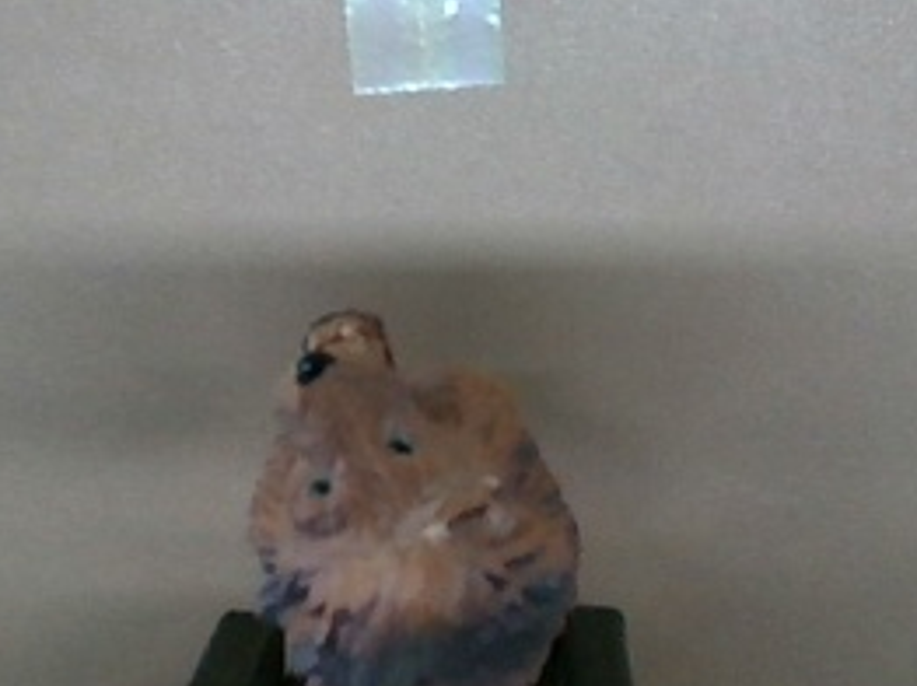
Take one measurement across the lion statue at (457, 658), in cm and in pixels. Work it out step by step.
Real span: about 2.7 cm
Endpoints: (285, 658), (551, 658)
Span in pixels = 551 - 285 = 266 px
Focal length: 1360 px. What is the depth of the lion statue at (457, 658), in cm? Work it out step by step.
Depth = focal length * real span / span in pixels = 1360 * 2.7 / 266 = 13.8 cm
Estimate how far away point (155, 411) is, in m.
0.21
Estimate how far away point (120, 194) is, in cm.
20.9
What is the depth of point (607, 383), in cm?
21.1
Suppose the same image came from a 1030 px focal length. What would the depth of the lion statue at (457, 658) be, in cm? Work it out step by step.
Depth = focal length * real span / span in pixels = 1030 * 2.7 / 266 = 10.5 cm
